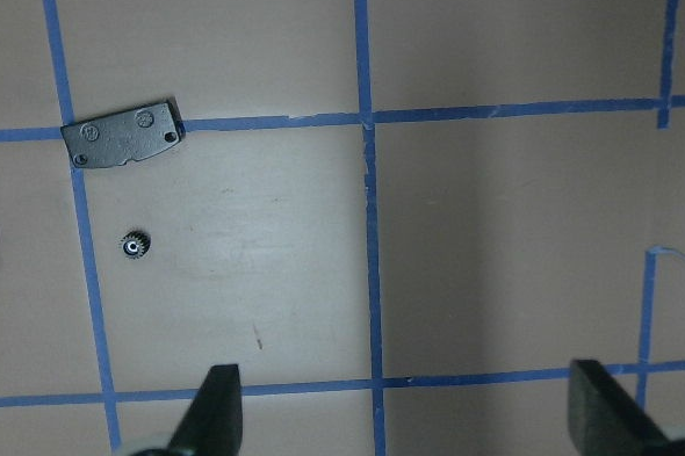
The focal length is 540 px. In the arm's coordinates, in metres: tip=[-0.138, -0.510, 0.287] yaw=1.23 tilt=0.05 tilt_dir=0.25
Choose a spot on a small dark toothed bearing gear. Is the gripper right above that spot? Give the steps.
Small dark toothed bearing gear: at (136, 244)
Going straight down, the gripper lands at: (367, 195)
Error right in the picture ≈ -0.193 m
Error up in the picture ≈ -0.036 m
Picture right, in the arm's axes = (cos(yaw), sin(yaw)) = (cos(1.23), sin(1.23)) = (0.334, 0.942)
Picture up, in the arm's axes = (-sin(yaw), cos(yaw)) = (-0.942, 0.334)
Move = error right × picture right + error up × picture up = -0.193 × (0.334, 0.942) + (-0.036) × (-0.942, 0.334) = (-0.031, -0.194) m
Goal = tip + move = (-0.138, -0.510) + (-0.031, -0.194) = (-0.169, -0.704) m
Distance to move = √((-0.031)² + (-0.194)²) = 0.196 m
Lined up (within 0.02 m)? 0.196 ≥ 0.02, so no
